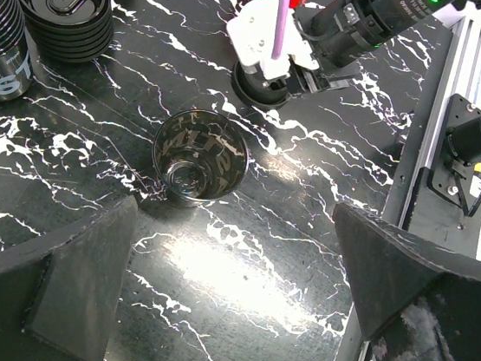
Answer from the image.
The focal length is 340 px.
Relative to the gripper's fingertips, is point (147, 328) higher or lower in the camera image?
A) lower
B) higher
A)
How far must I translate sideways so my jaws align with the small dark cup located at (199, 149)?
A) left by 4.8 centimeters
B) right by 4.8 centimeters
A)
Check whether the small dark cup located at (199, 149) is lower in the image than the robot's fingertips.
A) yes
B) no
B)
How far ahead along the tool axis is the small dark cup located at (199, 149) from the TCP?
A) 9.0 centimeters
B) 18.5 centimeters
B)
